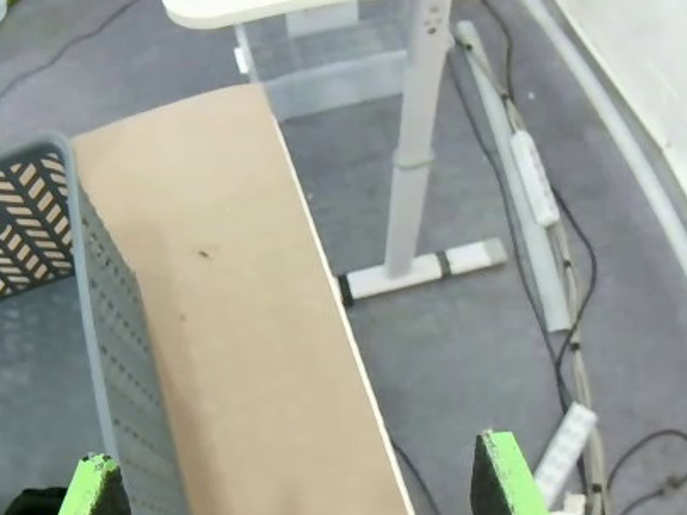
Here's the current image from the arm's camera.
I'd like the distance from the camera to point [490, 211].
57.6 inches

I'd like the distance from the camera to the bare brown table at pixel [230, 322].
14.7 inches

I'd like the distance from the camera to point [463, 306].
53.0 inches

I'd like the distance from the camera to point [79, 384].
13.8 inches

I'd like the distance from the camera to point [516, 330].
51.8 inches

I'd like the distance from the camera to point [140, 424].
10.4 inches

